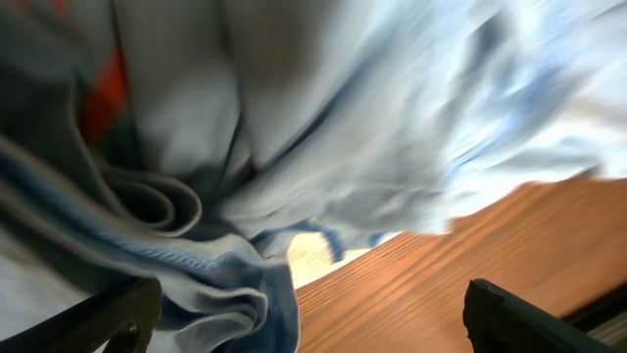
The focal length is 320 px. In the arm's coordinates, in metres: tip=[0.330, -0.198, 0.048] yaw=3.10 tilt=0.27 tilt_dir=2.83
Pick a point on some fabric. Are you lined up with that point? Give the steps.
Fabric: pixel (227, 127)
Spot straight below the gripper: (289, 220)
Offset right in the image ≈ -0.019 m
Offset up in the image ≈ 0.039 m
Image right, in the arm's axes = (cos(yaw), sin(yaw)) = (cos(3.10), sin(3.10)) = (-0.999, 0.042)
Image up, in the arm's axes = (-sin(yaw), cos(yaw)) = (-0.042, -0.999)
Move = offset right × image right + offset up × image up = -0.019 × (-0.999, 0.042) + 0.039 × (-0.042, -0.999) = (0.017, -0.040) m
Target = tip + move = (0.330, -0.198) + (0.017, -0.040) = (0.347, -0.238) m
Length of the move = √(0.017² + (-0.040)²) = 0.043 m
Lined up (within 0.02 m)? 0.043 ≥ 0.02, so no
